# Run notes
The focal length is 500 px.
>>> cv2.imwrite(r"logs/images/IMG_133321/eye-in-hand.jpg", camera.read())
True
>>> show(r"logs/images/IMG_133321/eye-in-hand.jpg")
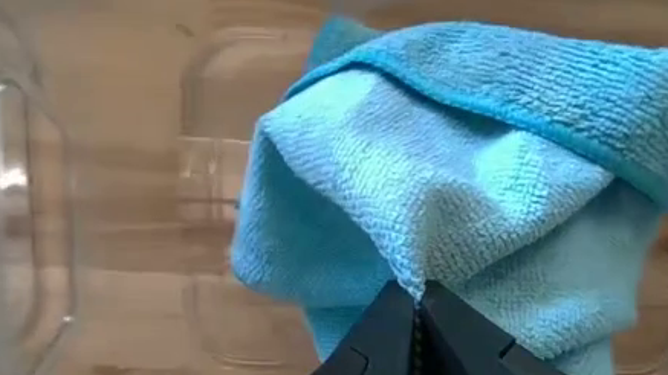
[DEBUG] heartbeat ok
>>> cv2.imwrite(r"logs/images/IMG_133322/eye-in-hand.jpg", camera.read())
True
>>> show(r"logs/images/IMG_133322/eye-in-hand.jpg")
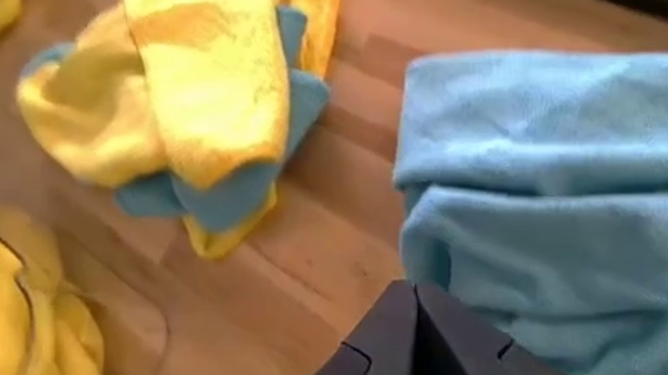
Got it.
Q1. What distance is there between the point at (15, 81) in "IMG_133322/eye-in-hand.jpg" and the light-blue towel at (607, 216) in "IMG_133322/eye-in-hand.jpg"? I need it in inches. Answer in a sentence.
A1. It comes to 18.3in.

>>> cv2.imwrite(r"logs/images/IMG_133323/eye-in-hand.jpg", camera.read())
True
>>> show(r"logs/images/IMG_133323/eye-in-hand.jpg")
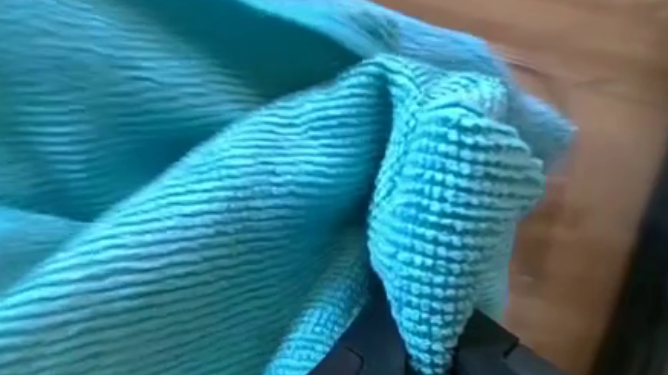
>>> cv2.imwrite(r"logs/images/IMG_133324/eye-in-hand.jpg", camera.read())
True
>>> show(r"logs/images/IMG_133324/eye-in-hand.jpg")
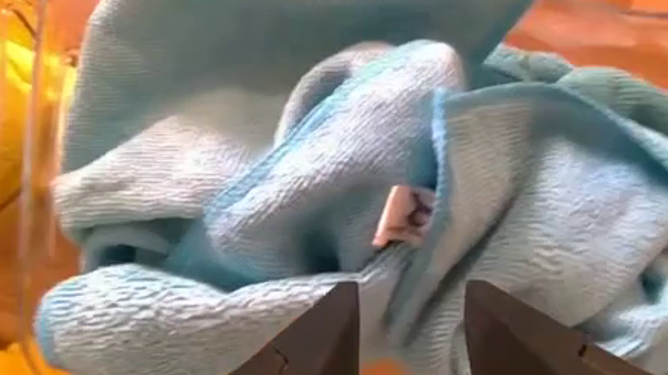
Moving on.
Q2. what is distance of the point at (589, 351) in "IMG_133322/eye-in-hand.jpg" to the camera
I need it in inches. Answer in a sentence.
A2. Its depth is about 7.9in.

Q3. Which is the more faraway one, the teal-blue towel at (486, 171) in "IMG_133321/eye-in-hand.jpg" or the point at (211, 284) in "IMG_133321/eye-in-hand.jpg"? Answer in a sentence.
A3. The point at (211, 284) in "IMG_133321/eye-in-hand.jpg" sits farther back.

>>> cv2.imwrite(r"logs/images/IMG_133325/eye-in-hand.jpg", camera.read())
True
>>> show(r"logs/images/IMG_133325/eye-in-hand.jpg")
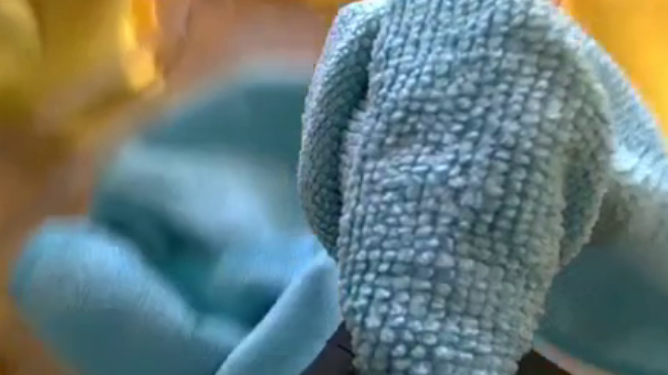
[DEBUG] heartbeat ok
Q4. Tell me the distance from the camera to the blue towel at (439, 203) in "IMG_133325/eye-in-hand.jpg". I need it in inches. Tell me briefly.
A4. Somewhere near 2.5in.

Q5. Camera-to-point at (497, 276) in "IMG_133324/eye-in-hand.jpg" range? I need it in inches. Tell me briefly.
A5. Around 5.4in.

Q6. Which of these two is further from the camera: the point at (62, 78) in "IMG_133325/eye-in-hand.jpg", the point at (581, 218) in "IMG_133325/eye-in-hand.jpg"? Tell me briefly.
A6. The point at (62, 78) in "IMG_133325/eye-in-hand.jpg", by depth.

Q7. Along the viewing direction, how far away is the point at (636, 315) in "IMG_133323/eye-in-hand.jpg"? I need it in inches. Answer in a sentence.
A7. The depth is 7.0in.

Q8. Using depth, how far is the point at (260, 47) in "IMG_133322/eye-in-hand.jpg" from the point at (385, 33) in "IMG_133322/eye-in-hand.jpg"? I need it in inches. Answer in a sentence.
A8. It's about 3.4in.

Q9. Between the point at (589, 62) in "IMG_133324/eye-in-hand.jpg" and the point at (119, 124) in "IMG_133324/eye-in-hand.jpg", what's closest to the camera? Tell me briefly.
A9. The point at (119, 124) in "IMG_133324/eye-in-hand.jpg", it seems.

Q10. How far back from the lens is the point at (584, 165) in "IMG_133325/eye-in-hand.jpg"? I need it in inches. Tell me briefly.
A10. Roughly 2.7in from the viewpoint.

